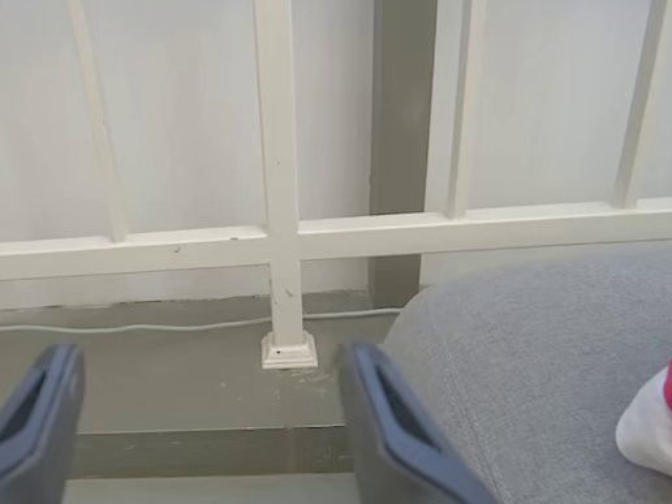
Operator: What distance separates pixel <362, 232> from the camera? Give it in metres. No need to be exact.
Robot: approx. 0.76m
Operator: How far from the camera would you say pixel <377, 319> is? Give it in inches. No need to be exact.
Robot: approx. 36in
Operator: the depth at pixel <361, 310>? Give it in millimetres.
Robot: approx. 962mm
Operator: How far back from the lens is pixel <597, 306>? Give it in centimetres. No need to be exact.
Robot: approx. 42cm
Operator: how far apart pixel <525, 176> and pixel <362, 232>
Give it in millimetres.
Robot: approx. 322mm
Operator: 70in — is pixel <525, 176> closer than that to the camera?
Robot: yes
